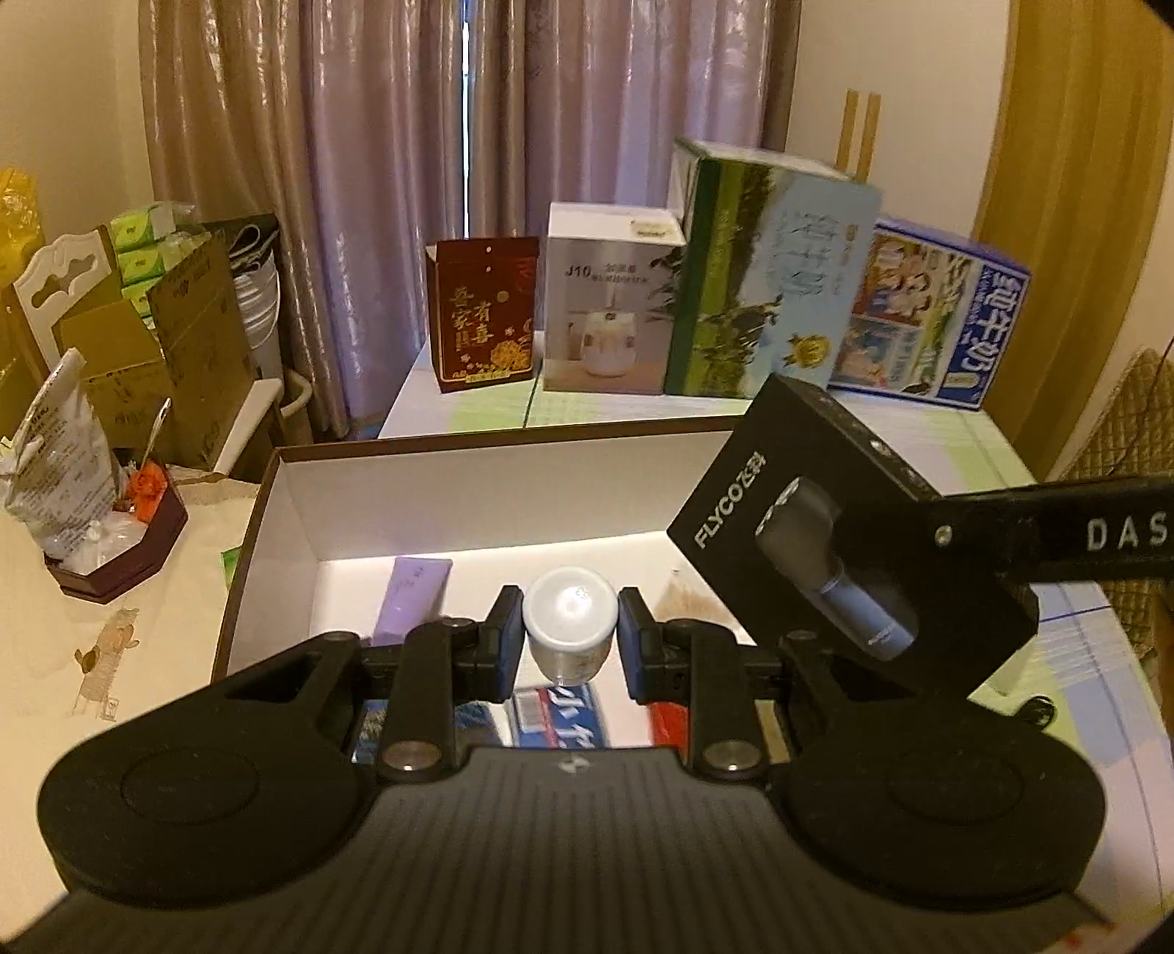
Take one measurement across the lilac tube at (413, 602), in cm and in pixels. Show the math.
Real span ≈ 3.6 cm
Endpoints: (385, 594), (436, 610)
Span in pixels = √((436 − 385)² + (610 − 594)²) = 53 px
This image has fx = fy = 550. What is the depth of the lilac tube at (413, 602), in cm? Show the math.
Depth = focal length × real span / span in pixels = 550 × 3.6 / 53 = 37.4 cm
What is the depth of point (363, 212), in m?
1.301
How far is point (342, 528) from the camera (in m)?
0.375
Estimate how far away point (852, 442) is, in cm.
15.4
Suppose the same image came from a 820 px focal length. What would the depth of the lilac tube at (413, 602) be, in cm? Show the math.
Depth = focal length × real span / span in pixels = 820 × 3.6 / 53 = 55.7 cm
